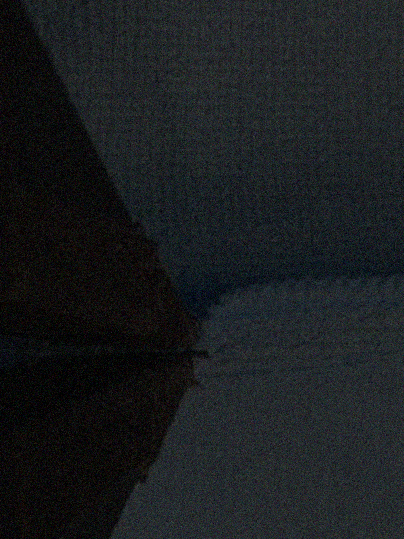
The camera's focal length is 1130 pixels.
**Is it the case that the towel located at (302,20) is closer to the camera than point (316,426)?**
Yes

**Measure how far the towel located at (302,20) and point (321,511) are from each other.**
Around 9.5 centimetres

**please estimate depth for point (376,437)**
Around 22.0 centimetres

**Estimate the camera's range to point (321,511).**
Around 22.0 centimetres

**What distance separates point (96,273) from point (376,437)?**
Around 12.6 centimetres

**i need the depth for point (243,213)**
Around 18.5 centimetres

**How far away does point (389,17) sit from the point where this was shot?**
Around 19.0 centimetres

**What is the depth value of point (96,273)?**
Around 10.6 centimetres

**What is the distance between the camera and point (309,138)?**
Around 18.8 centimetres

